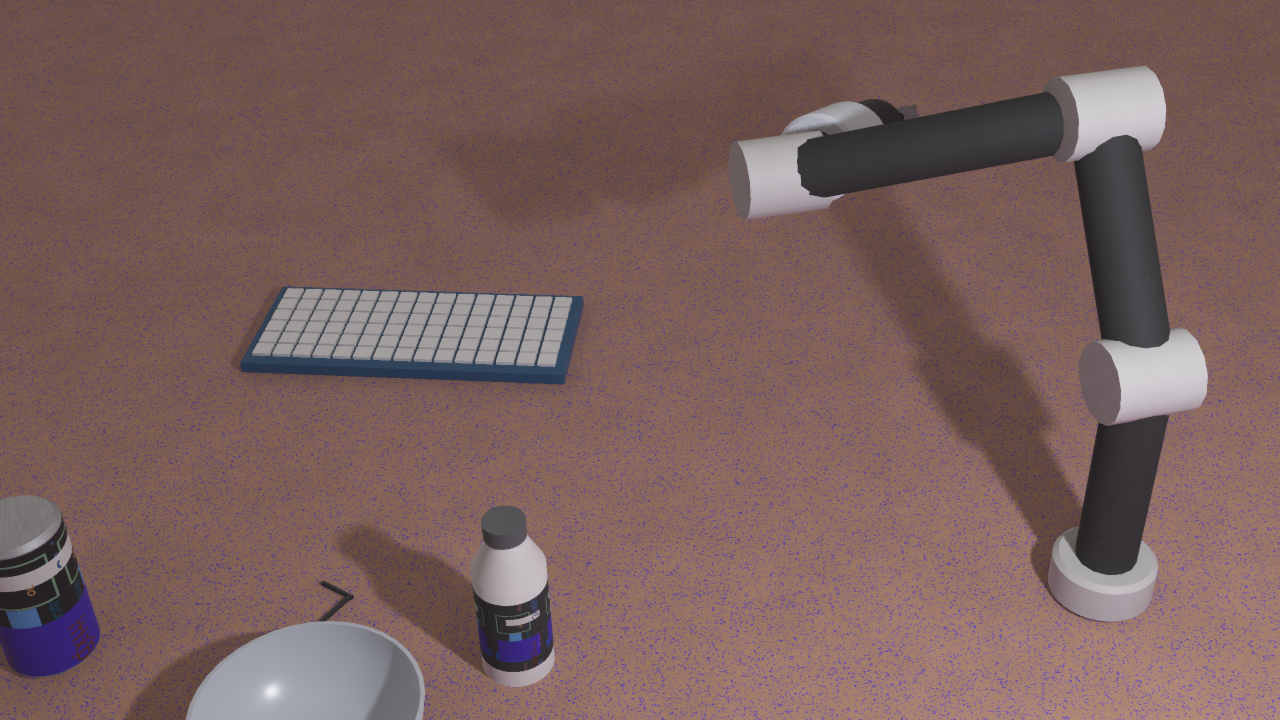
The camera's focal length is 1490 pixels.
Pick the nearer of the keyboard at column 417, row 335 and the bottle at column 512, row 601. Reply in plain English.
Should be the bottle.
Is it the case that the can at column 42, row 591 is closer to the camera than the spot at pixel column 757, row 120? Write 1 for yes and 0 for no.
1
Distance of the spot at pixel column 596, row 365 from the lens? Reply in plain English.
4.5 feet or so.
